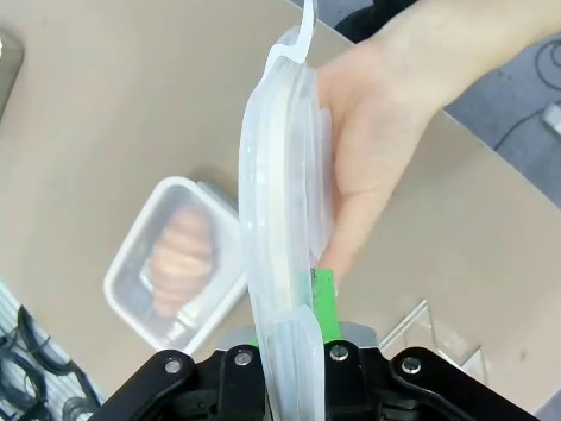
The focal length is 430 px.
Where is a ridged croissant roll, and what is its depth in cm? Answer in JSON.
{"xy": [181, 262], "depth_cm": 49.5}
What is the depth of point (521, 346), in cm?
39.7
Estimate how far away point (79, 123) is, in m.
0.541
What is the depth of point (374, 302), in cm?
43.6
